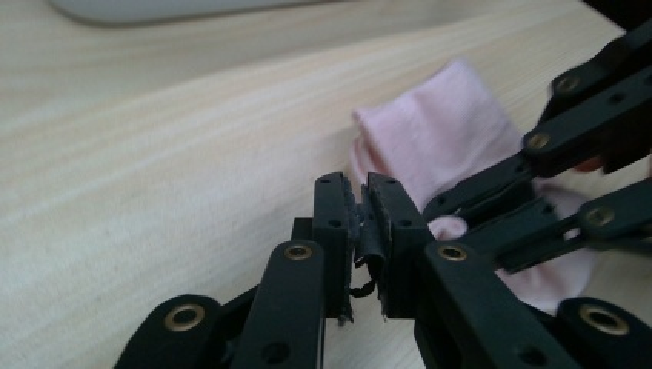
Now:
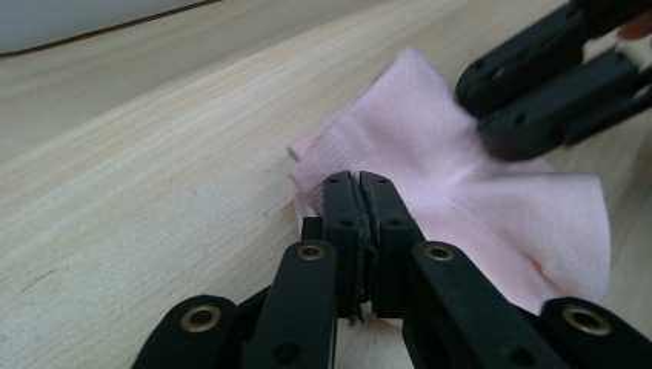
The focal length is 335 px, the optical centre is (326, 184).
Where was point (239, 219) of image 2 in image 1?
[289, 180]
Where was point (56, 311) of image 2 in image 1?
[141, 224]
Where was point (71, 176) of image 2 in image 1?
[158, 125]
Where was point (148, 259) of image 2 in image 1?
[214, 198]
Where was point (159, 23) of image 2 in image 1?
[234, 19]
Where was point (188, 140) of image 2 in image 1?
[252, 113]
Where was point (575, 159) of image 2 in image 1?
[580, 181]
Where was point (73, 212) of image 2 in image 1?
[158, 153]
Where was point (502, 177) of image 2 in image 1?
moved
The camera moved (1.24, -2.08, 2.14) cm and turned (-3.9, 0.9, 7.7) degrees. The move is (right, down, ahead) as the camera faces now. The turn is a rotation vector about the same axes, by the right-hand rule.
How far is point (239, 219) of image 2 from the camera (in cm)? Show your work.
Match in image 1: (289, 180)
Lens distortion: small
Without the rotation = (289, 180) rotated by (3.9, -0.9, -7.7) degrees = (282, 163)
Parallax in y = 163 − 219 = -56 px
Pixels from centre = 163 − 184 = -21 px
Depth = (focal length × move down − pixels from centre × move ahead) ÷ parallax = (335 × (-2.08) − (-21) × 2.14) ÷ (-56) = (-696.8 − (-44.94)) ÷ (-56) = -651.86 ÷ (-56) = 11.6 cm
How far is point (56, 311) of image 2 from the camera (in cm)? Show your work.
Match in image 1: (141, 224)
Lens distortion: small
Without the rotation = (141, 224) rotated by (3.9, -0.9, -7.7) degrees = (141, 226)
Parallax in x = 141 − 56 = 85 px
Pixels from centre = 141 − 326 = -185 px
Depth = (focal length × move right − pixels from centre × move ahead) ÷ parallax = (335 × 1.24 − (-185) × 2.14) ÷ 85 = (415.4 − (-395.9)) ÷ 85 = 811.3 ÷ 85 = 9.5 cm
